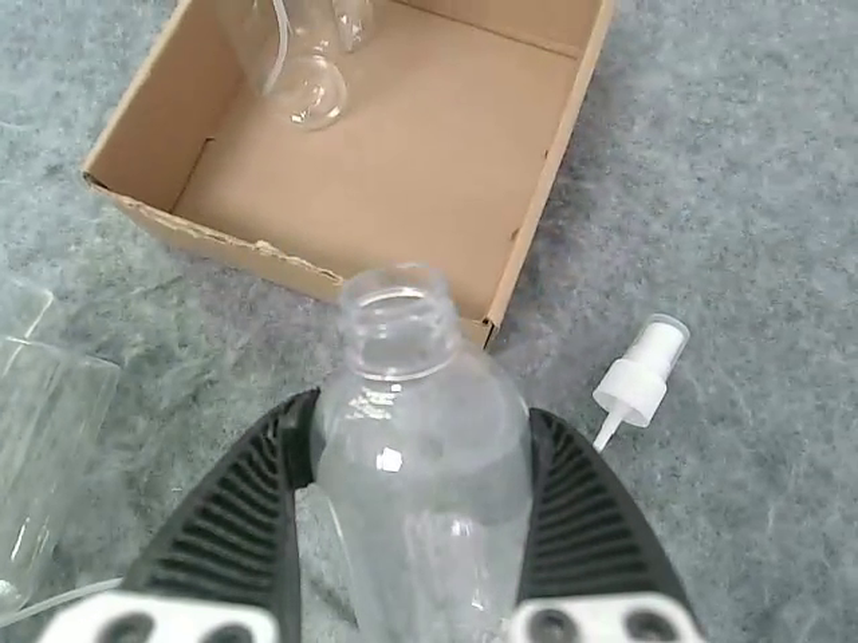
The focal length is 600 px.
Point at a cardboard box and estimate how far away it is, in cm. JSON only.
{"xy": [404, 176], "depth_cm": 28.4}
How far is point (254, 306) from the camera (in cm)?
26.9
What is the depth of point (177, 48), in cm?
24.0
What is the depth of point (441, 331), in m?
0.12
